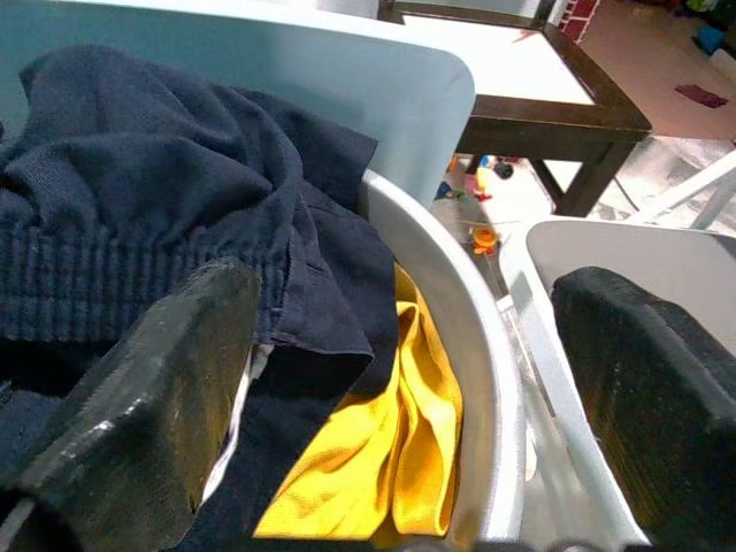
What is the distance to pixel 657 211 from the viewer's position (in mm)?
598

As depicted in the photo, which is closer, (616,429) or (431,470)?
(616,429)

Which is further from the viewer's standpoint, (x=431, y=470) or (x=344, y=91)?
(x=344, y=91)

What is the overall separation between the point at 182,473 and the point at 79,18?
30.1 centimetres

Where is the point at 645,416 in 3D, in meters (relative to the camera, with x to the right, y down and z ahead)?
(0.043, 0.023, 0.072)

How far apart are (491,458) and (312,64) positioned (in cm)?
25.5

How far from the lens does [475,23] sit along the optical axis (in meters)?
0.892

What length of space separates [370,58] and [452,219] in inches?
34.37

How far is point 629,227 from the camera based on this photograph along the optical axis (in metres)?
0.578

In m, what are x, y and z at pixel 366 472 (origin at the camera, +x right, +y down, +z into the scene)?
(0.000, 0.093, 0.213)

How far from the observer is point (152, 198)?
0.149 metres

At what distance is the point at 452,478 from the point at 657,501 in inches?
6.15

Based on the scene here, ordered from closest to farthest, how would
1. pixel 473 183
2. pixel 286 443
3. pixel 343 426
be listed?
pixel 286 443 → pixel 343 426 → pixel 473 183

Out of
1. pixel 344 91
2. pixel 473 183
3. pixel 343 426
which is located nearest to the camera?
pixel 343 426

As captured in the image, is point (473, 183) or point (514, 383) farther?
point (473, 183)

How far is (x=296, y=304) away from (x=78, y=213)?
7.4cm

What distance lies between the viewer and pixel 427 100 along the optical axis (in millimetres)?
328

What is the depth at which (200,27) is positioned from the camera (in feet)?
0.921

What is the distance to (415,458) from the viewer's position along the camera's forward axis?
0.726ft

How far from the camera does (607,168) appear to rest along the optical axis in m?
0.775

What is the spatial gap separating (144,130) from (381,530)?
0.196m

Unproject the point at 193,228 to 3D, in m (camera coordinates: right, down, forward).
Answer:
(-0.057, -0.014, 0.152)

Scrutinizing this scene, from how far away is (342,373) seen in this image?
186 mm
